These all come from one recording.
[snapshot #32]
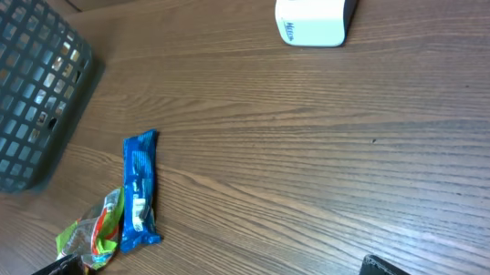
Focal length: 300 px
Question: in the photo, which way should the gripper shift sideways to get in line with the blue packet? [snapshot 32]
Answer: left

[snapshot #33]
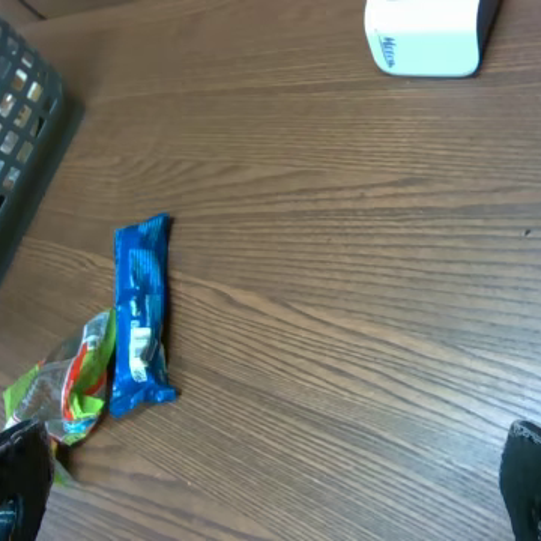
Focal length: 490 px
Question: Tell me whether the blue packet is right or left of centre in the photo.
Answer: left

